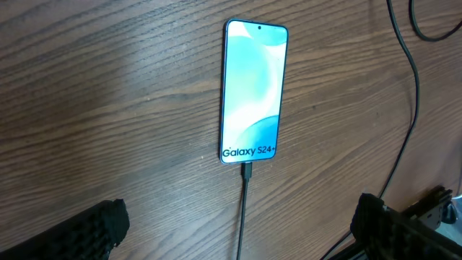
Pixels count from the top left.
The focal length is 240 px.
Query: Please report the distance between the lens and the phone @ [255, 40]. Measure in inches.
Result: 9.8
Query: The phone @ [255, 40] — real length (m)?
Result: 0.157
